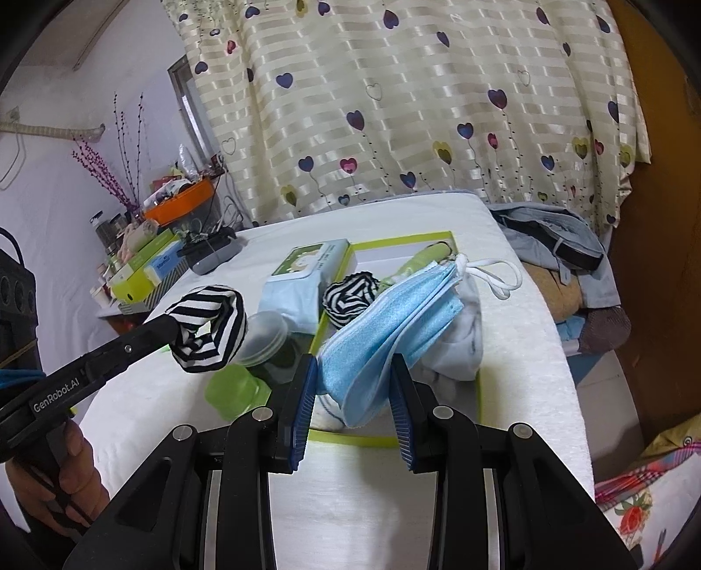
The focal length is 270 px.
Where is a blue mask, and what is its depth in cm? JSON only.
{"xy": [412, 313], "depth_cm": 10.7}
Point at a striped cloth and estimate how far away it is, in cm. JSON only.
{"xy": [217, 305], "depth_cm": 15.7}
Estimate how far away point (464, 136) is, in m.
0.577
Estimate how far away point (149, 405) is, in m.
0.296
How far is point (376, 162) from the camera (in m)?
0.728
